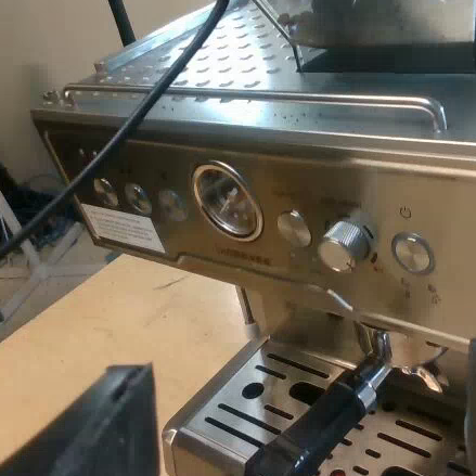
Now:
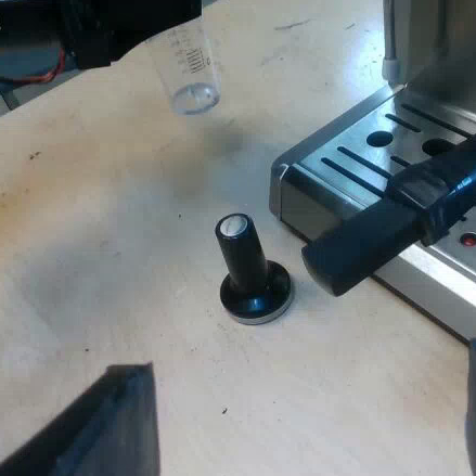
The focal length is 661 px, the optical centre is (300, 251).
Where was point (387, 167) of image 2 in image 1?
[262, 417]
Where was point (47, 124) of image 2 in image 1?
out of view
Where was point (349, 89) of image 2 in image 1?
[227, 336]
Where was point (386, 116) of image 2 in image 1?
[256, 368]
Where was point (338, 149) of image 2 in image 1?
[219, 406]
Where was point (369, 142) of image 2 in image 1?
[244, 395]
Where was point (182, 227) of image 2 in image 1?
out of view
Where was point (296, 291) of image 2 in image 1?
out of view
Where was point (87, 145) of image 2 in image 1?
out of view
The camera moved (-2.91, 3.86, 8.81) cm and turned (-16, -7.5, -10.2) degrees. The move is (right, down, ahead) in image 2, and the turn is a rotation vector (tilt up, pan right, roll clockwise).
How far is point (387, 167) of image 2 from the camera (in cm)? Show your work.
Same point in image 1: (262, 417)
Lens distortion: small
With the camera's turn undone = (262, 417) rotated by (16, 7.5, 10.2) degrees = (337, 228)
Parallax in y = 228 - 167 = 61 px
Pixels from centre = 228 - 251 = -23 px
Depth = (focal length * move down - pixels from centre * move ahead) / parallax = (661 * 3.86 - (-23) * 8.81) / 61 = (2551.46 - (-202.63)) / 61 = 2754.09 / 61 = 45.1 cm
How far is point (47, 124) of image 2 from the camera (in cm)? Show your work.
Same point in image 1: out of view, so can't triangulate
Depth ≈ 67.7 cm
